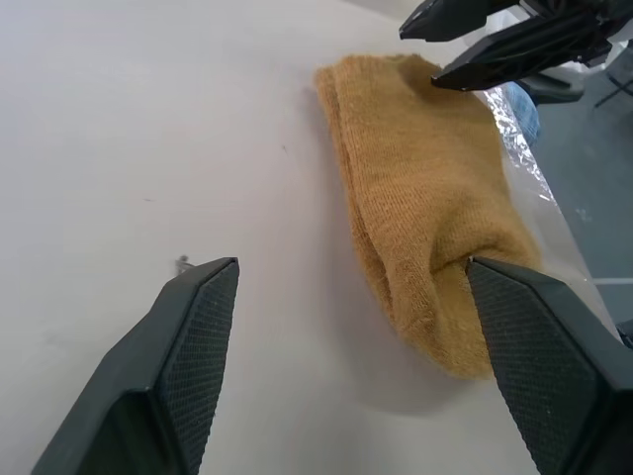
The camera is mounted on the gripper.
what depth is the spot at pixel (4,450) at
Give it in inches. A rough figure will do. 3 in
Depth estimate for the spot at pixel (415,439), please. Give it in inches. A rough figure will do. 4 in
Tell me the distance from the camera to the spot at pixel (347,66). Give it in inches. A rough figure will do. 7 in
